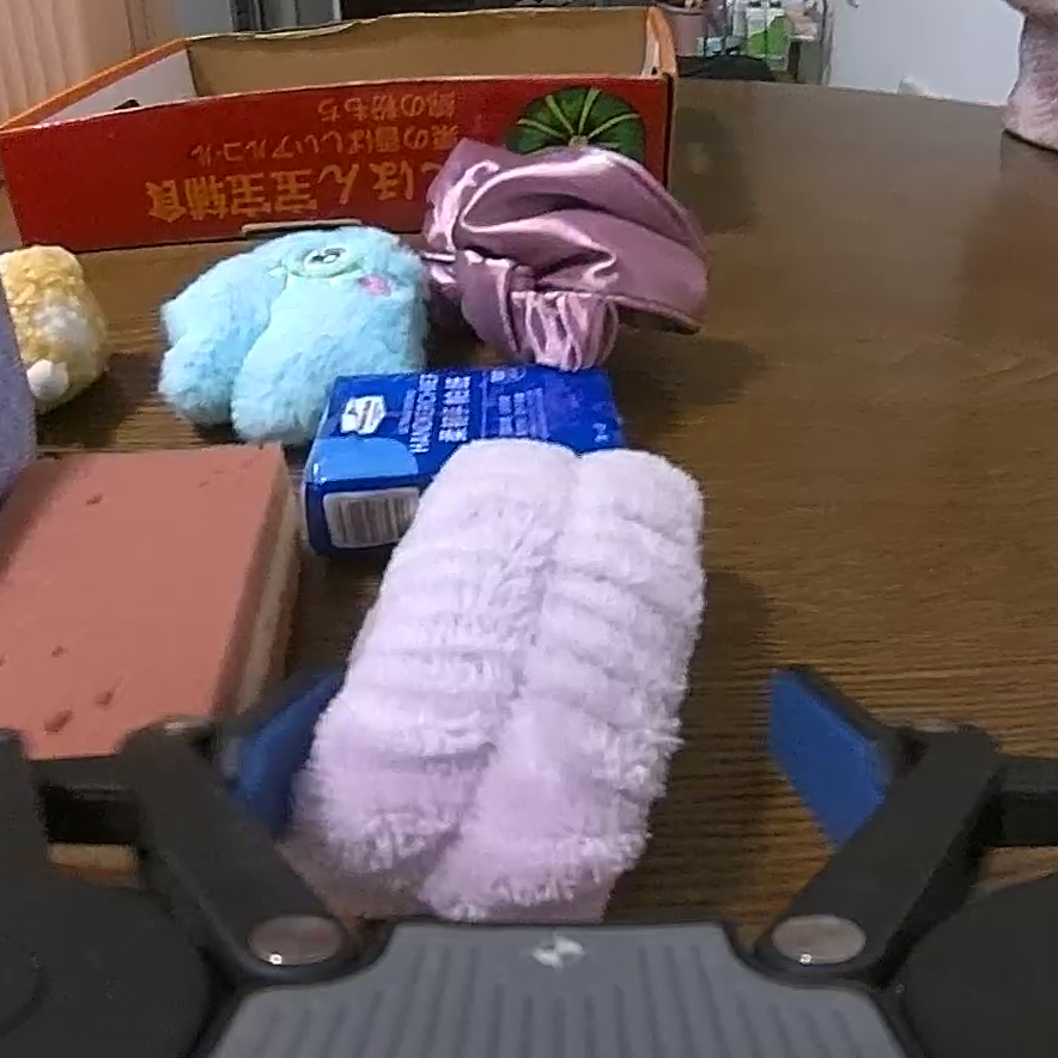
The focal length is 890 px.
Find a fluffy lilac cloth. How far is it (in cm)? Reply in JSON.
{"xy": [496, 742], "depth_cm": 12.2}
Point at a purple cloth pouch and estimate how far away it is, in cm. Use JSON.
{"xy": [548, 244], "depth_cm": 24.7}
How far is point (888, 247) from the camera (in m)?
0.373
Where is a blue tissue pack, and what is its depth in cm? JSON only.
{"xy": [389, 433], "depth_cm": 20.8}
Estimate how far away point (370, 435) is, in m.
0.209
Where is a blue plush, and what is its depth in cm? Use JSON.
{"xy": [309, 310], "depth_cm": 24.9}
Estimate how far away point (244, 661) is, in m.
0.156
